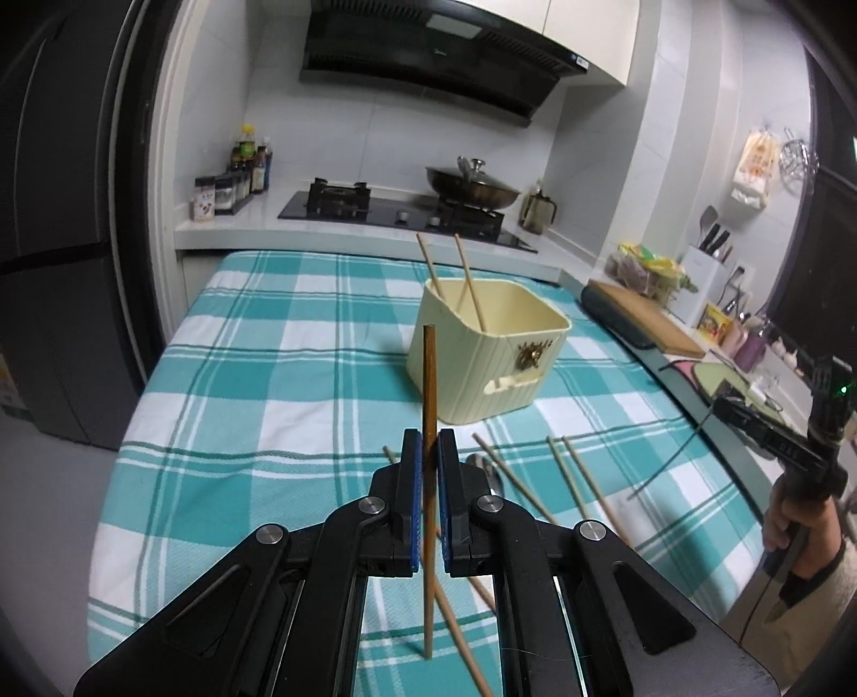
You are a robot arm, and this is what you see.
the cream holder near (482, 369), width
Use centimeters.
Best guess: 17.4 centimeters.
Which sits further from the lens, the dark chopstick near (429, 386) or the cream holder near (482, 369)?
The cream holder is farther.
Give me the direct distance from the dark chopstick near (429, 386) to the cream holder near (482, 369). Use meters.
Approximately 0.197 meters.
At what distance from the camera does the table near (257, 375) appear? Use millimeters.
It's 360 millimeters away.
